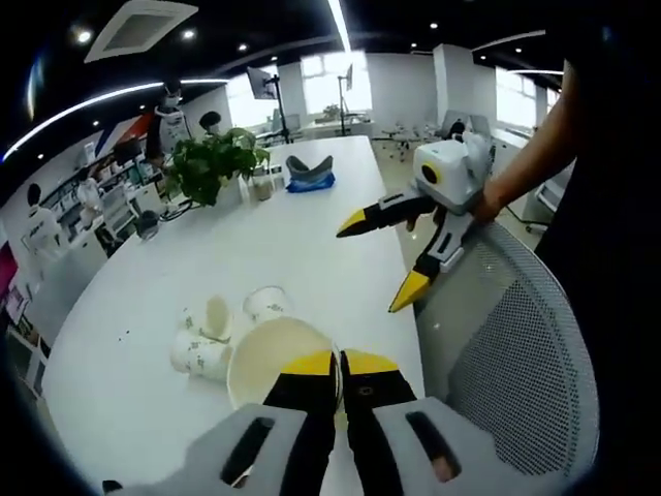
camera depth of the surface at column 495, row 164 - 210.4 centimetres
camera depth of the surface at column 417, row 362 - 25.4 centimetres
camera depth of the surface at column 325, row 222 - 57.3 centimetres
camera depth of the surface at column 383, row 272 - 40.4 centimetres
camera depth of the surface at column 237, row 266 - 46.4 centimetres
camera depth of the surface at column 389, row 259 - 42.8 centimetres
